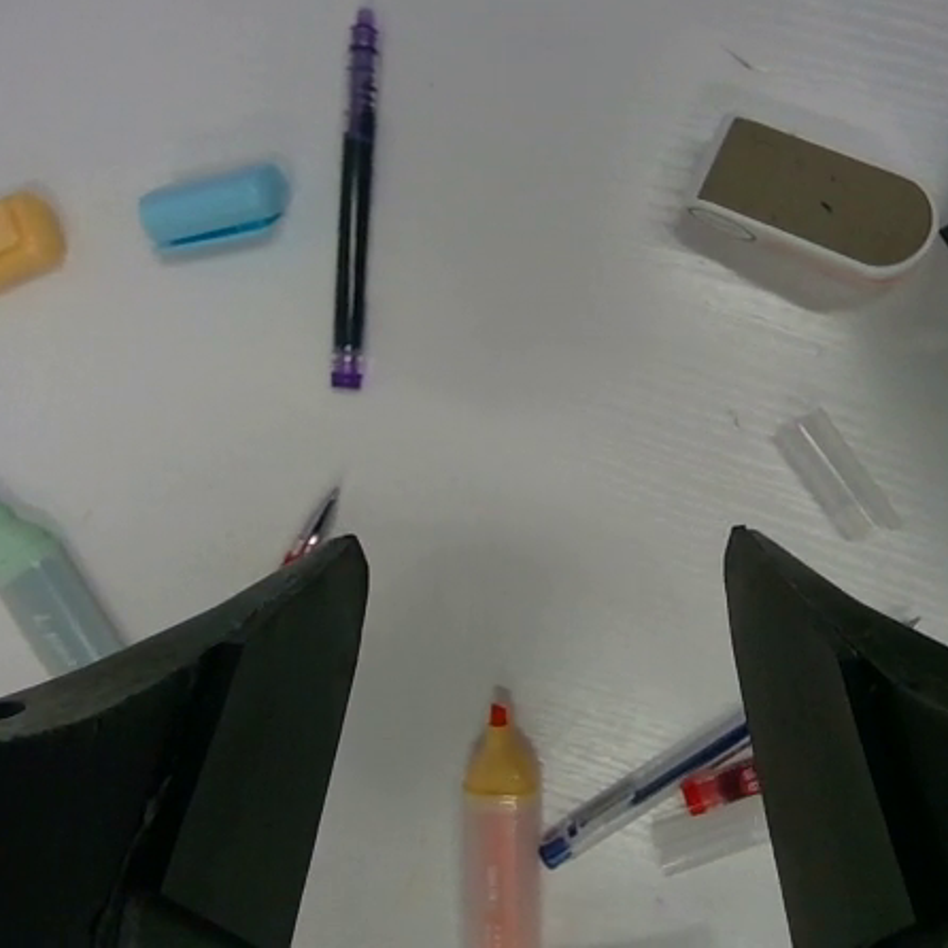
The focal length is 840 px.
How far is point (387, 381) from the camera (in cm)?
26.1
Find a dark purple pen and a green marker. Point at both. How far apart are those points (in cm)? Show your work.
Dark purple pen: at (364, 54), depth ≈ 25.1 cm
Green marker: at (32, 574), depth ≈ 26.6 cm
Difference across the image ≈ 19.4 cm
Depth difference = 26.6 - 25.1 = 1.5 cm
Total distance = √(difference across the image² + depth difference²) = √(19.4² + 1.5²) = 19.5 cm
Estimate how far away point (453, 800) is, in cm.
26.7
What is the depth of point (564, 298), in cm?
25.5
